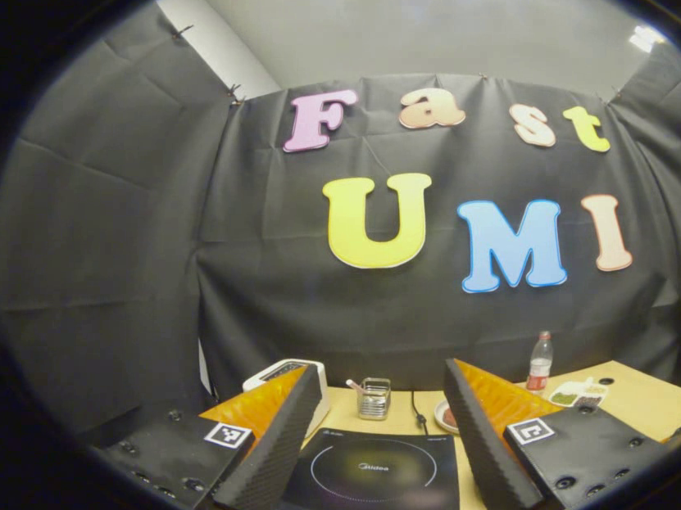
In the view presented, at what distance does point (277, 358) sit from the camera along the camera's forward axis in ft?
2.79

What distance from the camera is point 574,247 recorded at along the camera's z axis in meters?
0.62

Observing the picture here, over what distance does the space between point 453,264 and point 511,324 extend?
0.30 meters

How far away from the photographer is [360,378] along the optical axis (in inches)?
30.80

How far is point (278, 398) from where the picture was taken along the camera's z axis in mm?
108

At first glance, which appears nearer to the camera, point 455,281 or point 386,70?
point 455,281

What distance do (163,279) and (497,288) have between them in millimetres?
1109

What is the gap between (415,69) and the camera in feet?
5.68

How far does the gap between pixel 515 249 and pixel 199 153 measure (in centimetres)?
130.4

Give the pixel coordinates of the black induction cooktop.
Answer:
(375, 469)

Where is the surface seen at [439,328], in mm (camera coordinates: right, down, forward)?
(300, 261, 736)

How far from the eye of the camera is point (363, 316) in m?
0.80

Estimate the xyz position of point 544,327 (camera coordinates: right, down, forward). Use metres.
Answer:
(0.653, 0.274, 0.630)

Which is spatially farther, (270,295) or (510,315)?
(270,295)

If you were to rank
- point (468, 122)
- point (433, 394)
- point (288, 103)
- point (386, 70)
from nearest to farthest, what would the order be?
1. point (433, 394)
2. point (468, 122)
3. point (288, 103)
4. point (386, 70)

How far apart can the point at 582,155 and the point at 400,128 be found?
0.79m

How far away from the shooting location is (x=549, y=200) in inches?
26.63

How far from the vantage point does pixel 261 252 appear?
0.90 metres
